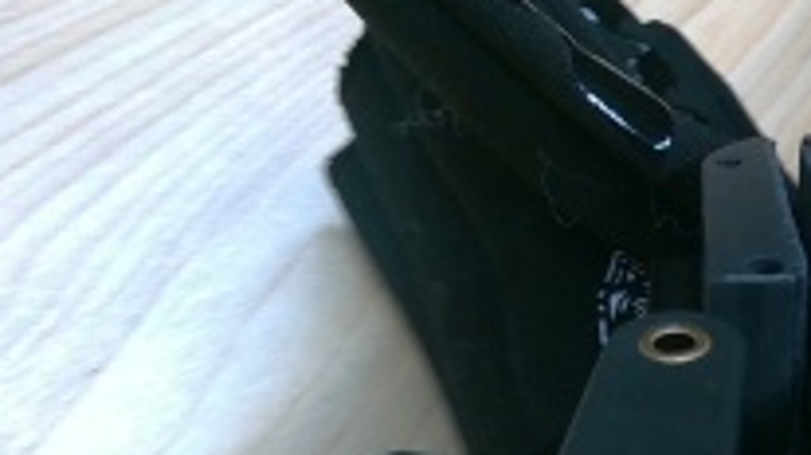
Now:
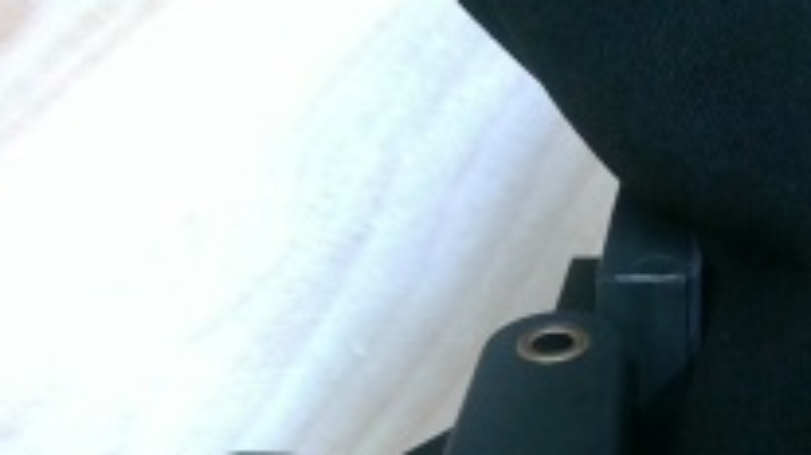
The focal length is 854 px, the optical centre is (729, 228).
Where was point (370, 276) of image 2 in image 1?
[101, 425]
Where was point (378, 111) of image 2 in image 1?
[159, 200]
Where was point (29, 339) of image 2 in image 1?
out of view
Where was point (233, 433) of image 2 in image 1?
out of view
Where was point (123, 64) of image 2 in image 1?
out of view
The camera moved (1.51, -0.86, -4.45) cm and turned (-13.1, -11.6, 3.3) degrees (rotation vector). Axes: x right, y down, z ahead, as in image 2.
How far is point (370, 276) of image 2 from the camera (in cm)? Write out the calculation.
Match in image 1: (101, 425)
Lens distortion: too large to triangulate
Estimated depth ≈ 20.9 cm
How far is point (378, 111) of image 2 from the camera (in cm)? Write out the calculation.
Match in image 1: (159, 200)
Lens distortion: small
Without the rotation = (159, 200) rotated by (13.1, 11.6, -3.3) degrees = (364, 39)
Parallax in y = 39 - 111 = -72 px
Pixels from centre = 39 - 228 = -189 px
Depth = (focal length × move down - pixels from centre × move ahead) / parallax = (854 × (-0.86) - (-189) × (-4.45)) / (-72) = (-734.44 - 841.05) / (-72) = -1575.49 / (-72) = 21.9 cm
